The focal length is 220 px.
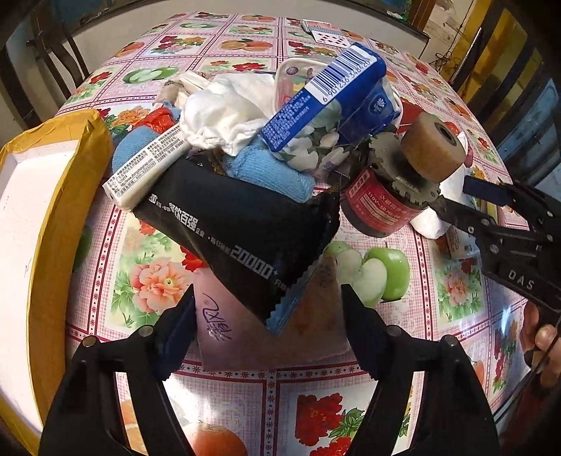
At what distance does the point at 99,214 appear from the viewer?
0.415 feet

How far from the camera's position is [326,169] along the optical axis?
12.1cm

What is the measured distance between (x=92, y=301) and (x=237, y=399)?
4.37 inches

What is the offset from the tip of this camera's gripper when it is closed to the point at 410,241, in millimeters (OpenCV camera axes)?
(112, -26, 17)

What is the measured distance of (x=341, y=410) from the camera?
0.304 ft

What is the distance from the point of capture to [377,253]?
0.140 metres

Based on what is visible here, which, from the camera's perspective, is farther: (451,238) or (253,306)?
(451,238)

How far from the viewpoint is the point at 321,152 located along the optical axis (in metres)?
0.103

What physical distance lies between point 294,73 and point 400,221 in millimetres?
123

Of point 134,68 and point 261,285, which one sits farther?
point 134,68

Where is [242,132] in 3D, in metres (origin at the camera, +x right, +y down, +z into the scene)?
(-0.015, -0.052, 0.106)

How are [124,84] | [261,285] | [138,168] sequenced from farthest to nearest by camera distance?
[124,84] → [138,168] → [261,285]

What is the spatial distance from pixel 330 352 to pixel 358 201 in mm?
90

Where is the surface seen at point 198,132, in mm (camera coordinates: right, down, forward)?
(-39, -54, 105)

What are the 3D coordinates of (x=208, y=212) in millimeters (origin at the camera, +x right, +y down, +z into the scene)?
(-26, -8, 88)

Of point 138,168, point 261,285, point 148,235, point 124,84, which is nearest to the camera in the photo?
point 261,285

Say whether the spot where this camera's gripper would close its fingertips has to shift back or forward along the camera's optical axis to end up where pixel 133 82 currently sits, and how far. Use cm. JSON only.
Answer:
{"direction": "forward", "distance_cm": 6.1}

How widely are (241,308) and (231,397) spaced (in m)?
0.058

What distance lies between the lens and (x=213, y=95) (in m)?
0.108

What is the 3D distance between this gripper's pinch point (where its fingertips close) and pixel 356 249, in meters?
0.063

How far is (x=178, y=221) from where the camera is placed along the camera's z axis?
95 millimetres

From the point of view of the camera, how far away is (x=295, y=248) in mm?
77

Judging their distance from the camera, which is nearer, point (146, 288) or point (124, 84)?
point (146, 288)

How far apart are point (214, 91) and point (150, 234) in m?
0.101

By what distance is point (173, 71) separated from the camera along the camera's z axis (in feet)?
0.676

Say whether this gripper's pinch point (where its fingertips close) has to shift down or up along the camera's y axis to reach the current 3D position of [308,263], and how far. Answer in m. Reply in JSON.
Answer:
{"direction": "up", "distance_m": 0.023}

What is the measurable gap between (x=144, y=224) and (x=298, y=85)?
0.479 feet
